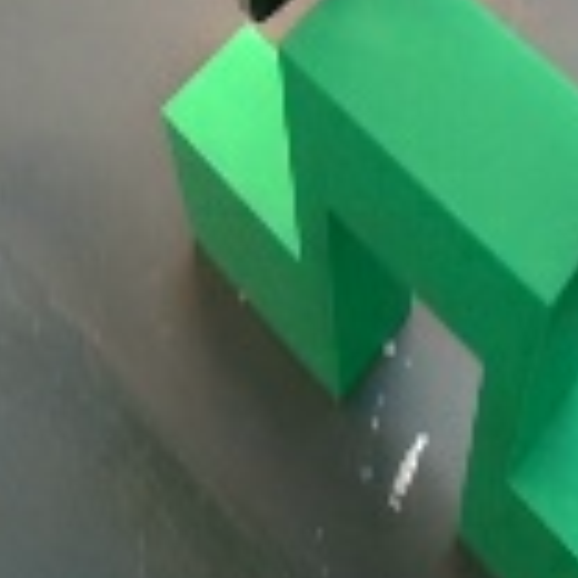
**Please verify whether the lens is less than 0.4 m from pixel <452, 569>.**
Yep

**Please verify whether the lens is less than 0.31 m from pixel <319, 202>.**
Yep

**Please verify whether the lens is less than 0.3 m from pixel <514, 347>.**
Yep

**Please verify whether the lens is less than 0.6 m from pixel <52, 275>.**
Yep

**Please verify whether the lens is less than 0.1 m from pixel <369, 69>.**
Nope

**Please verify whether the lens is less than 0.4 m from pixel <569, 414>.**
Yep

